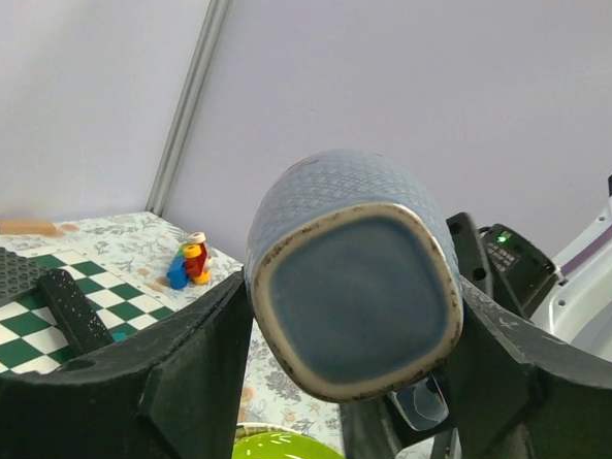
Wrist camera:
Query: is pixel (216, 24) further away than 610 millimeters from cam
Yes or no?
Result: Yes.
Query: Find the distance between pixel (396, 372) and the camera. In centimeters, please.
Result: 10.4 centimeters.
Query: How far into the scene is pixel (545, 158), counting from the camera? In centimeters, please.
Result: 70.1 centimeters.
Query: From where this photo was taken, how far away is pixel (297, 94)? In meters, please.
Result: 0.861 meters.
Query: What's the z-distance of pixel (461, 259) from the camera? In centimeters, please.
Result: 22.6 centimeters.
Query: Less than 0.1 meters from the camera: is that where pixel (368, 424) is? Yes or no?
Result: No.
